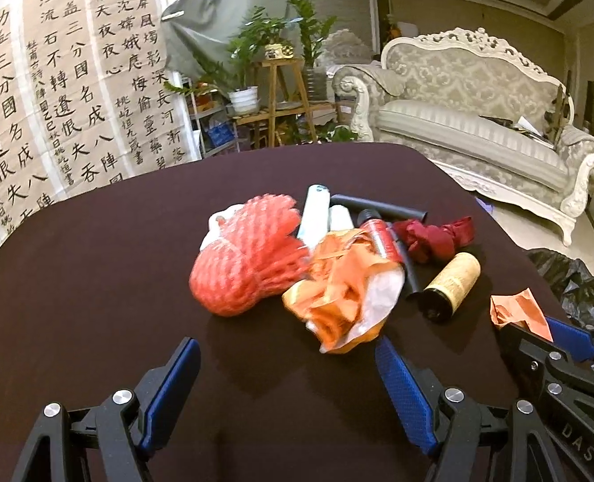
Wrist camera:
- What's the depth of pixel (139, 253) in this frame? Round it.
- Approximately 22 centimetres.
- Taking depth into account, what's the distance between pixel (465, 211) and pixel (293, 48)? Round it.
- Approximately 135 centimetres.
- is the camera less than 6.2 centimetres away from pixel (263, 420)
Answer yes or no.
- No.
